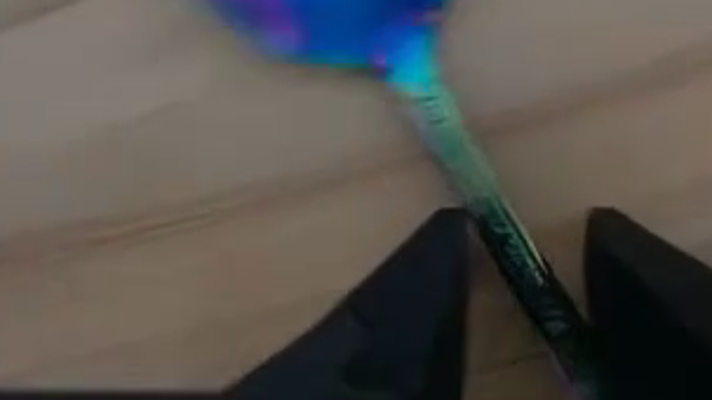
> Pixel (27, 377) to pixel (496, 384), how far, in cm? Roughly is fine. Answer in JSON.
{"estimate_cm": 7}
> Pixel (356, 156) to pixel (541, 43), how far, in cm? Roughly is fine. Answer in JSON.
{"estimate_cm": 3}
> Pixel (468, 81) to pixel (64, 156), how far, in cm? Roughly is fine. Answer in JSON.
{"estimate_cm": 6}
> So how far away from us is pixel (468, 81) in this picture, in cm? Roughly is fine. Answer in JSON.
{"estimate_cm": 10}
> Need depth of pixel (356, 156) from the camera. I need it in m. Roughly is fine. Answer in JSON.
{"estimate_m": 0.10}
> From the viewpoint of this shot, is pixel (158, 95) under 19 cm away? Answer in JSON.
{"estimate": true}
